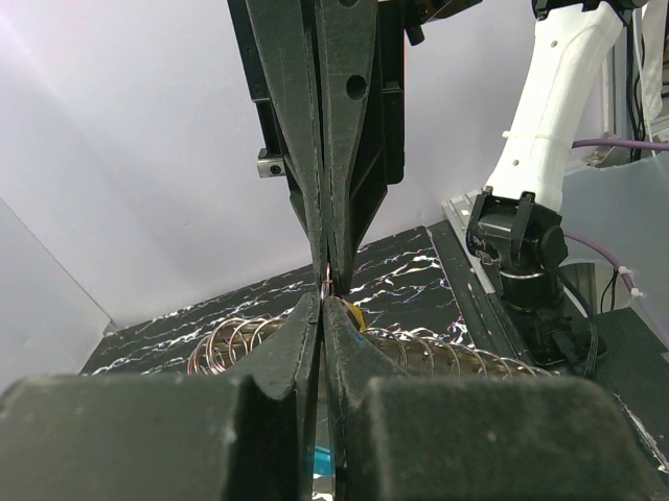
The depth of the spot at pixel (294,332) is 10.2 cm.
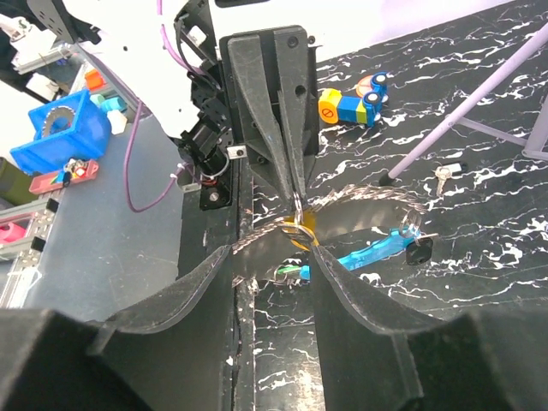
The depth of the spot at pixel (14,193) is 204.0 cm.
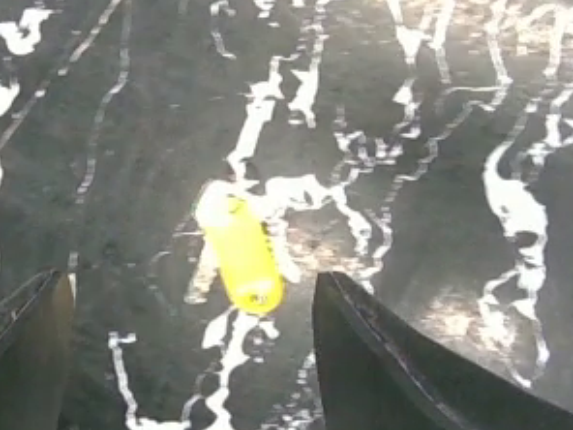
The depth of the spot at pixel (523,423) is 8.0 cm.
